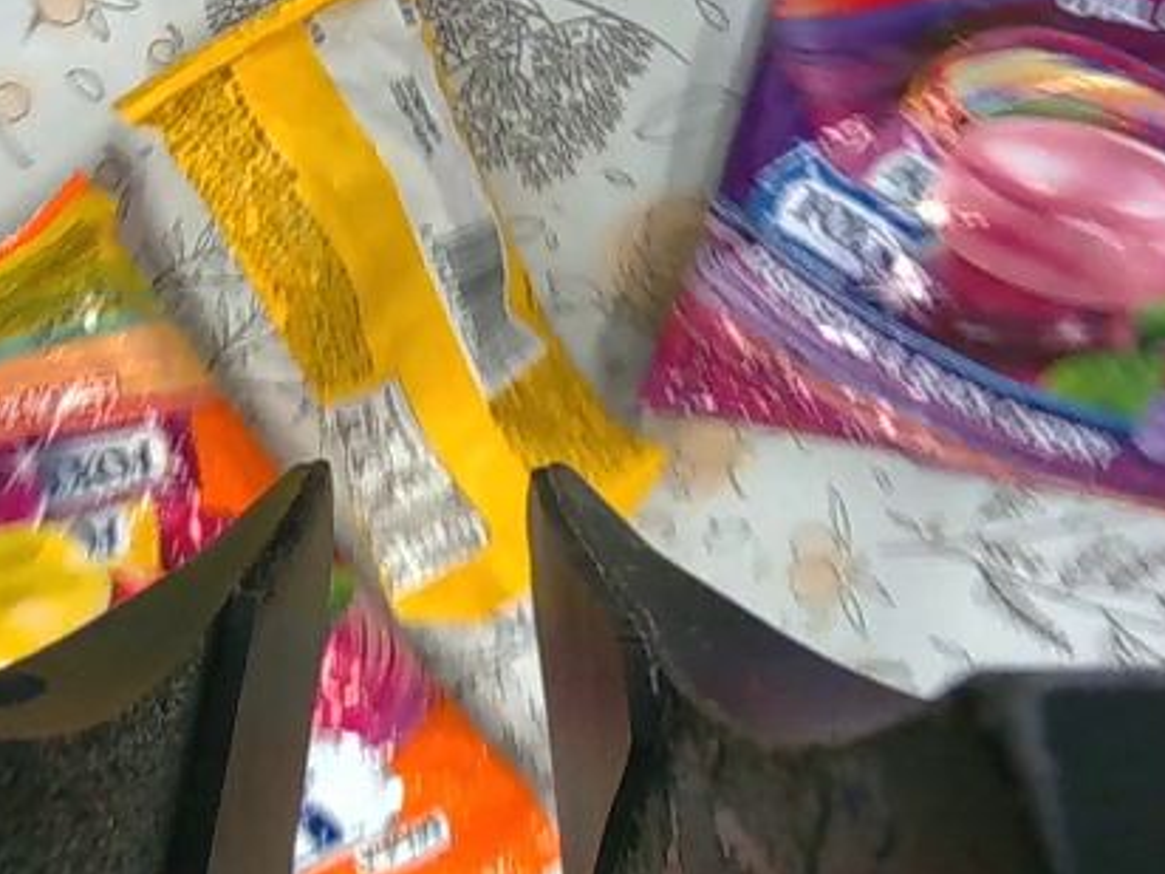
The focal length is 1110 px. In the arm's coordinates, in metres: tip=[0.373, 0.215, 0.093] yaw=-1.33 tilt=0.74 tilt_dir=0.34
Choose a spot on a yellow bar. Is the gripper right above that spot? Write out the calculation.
Yellow bar: pixel (369, 295)
Spot straight below the gripper: (464, 401)
Gap right in the picture ~ -0.019 m
Gap up in the picture ~ 0.020 m
Picture right, in the arm's axes = (cos(yaw), sin(yaw)) = (cos(-1.33), sin(-1.33)) = (0.238, -0.971)
Picture up, in the arm's axes = (-sin(yaw), cos(yaw)) = (0.971, 0.238)
Move = gap right * picture right + gap up * picture up = -0.019 * (0.238, -0.971) + 0.020 * (0.971, 0.238) = (0.015, 0.023) m
Target = tip + move = (0.373, 0.215) + (0.015, 0.023) = (0.388, 0.238) m
Length of the move = sqrt(0.015**2 + 0.023**2) = 0.027 m
Lined up (within 0.02 m)? 0.027 >= 0.02, so no
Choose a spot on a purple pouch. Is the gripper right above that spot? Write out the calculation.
Purple pouch: pixel (1047, 140)
Spot straight below the gripper: (464, 401)
Gap right in the picture ~ 0.103 m
Gap up in the picture ~ 0.048 m
Picture right, in the arm's axes = (cos(yaw), sin(yaw)) = (cos(-1.33), sin(-1.33)) = (0.238, -0.971)
Picture up, in the arm's axes = (-sin(yaw), cos(yaw)) = (0.971, 0.238)
Move = gap right * picture right + gap up * picture up = 0.103 * (0.238, -0.971) + 0.048 * (0.971, 0.238) = (0.071, -0.089) m
Target = tip + move = (0.373, 0.215) + (0.071, -0.089) = (0.444, 0.126) m
Length of the move = sqrt(0.071**2 + (-0.089)**2) = 0.114 m
Lined up (within 0.02 m)? 0.114 >= 0.02, so no
